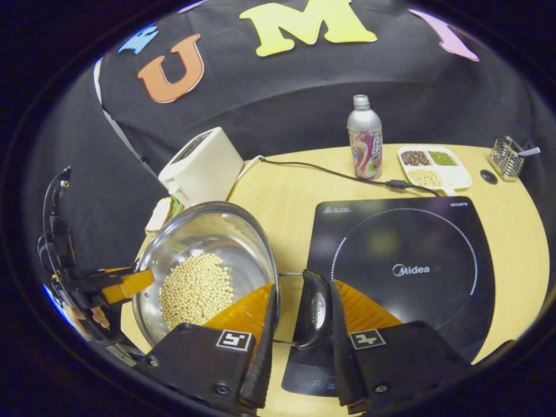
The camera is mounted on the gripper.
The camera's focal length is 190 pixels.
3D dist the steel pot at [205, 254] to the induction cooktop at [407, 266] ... 28.7 cm
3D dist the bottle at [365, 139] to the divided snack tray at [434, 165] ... 19.4 cm
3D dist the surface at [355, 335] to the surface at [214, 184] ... 46.1 cm
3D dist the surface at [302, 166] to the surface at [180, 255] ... 37.6 cm
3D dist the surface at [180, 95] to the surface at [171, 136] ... 22.9 cm
